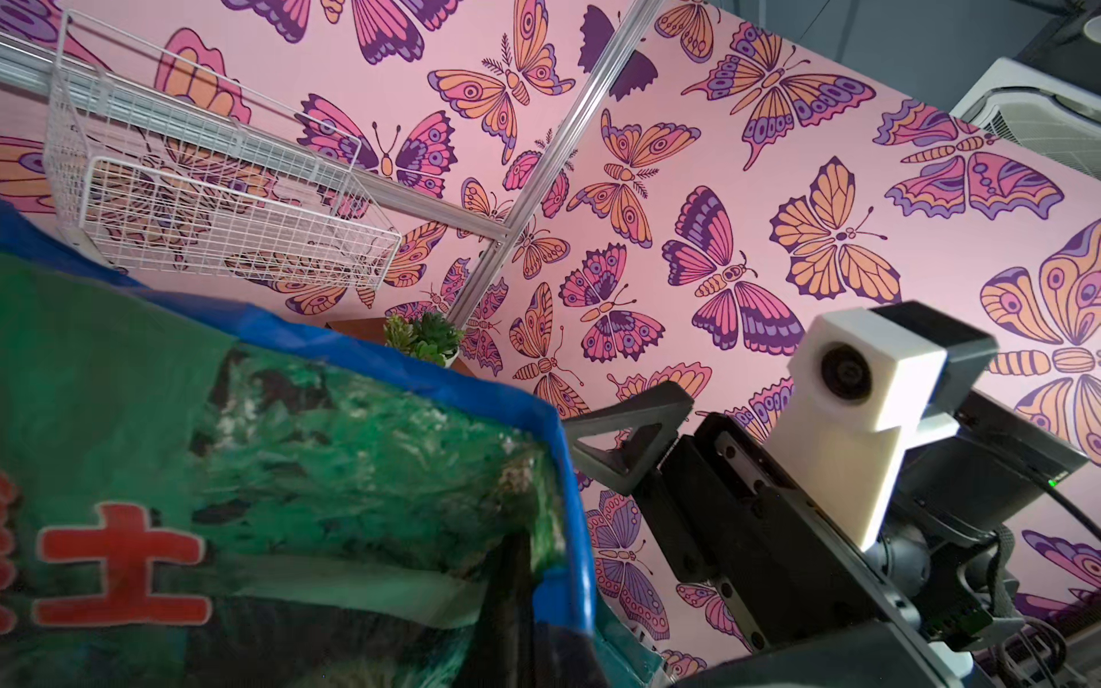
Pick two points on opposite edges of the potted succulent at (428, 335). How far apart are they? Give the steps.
True size ≈ 10.6 cm
Edge pixels: (385, 322), (459, 345)
Size in pixels = √((459 − 385)² + (345 − 322)²) = 77 px
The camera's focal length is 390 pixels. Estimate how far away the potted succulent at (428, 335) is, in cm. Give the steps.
Distance = focal length × true size / size in pixels = 390 × 10.6 / 77 = 53.7 cm
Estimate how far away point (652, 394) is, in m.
0.192
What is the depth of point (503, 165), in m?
0.761
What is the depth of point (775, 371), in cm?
64.3
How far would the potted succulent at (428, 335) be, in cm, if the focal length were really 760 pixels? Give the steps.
Distance = focal length × true size / size in pixels = 760 × 10.6 / 77 = 104.6 cm
